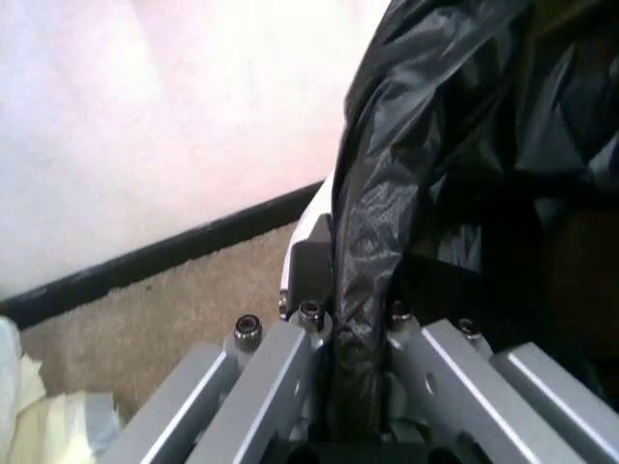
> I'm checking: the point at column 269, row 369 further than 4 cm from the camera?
Yes.
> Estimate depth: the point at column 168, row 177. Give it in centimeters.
~44.8 cm.
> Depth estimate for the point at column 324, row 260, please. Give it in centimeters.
~11.7 cm.
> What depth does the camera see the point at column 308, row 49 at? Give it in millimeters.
~421 mm.
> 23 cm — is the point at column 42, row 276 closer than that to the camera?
No.
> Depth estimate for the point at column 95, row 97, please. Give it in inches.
~14.0 in.
